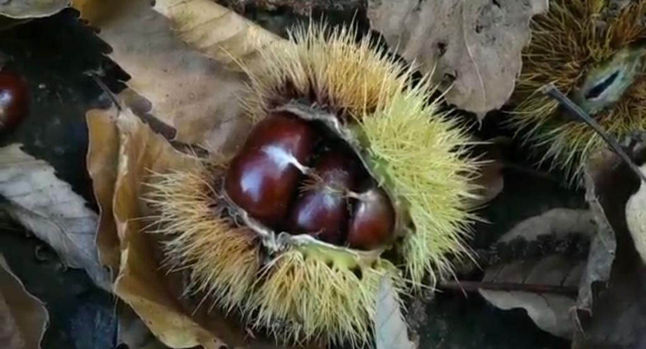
Query: Can you estimate how long the brown chestnut located at (269, 167) is? No need to be exact. Don't use digits.
Result: three centimetres
Query: Give the depth of the dry brown leaf located at (104, 180) relative to the camera. No need to be exact. Don't use digits.
Result: forty-three centimetres
Query: I'd like the distance from the camera to the dark thin branch located at (508, 287). No need to be exact. Don't use digits.
Result: forty-five centimetres
Query: What's the distance between the brown chestnut located at (269, 167) and the dark thin branch located at (508, 287)? No need to be exact. Don't use digits.
Result: nine centimetres
